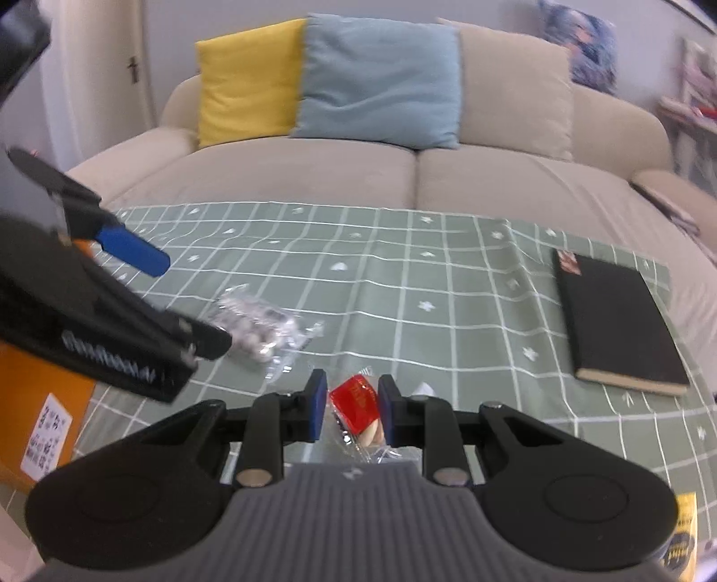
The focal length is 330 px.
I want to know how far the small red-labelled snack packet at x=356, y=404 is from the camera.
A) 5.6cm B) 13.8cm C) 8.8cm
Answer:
B)
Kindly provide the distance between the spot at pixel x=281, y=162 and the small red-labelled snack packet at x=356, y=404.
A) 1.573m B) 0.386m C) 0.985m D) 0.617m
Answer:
D)
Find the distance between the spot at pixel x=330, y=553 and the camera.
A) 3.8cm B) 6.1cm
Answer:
A)
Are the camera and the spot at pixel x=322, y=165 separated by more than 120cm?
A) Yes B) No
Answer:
B)
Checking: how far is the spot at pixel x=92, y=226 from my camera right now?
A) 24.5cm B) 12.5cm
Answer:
B)
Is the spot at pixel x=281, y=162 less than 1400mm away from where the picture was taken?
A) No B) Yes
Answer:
B)
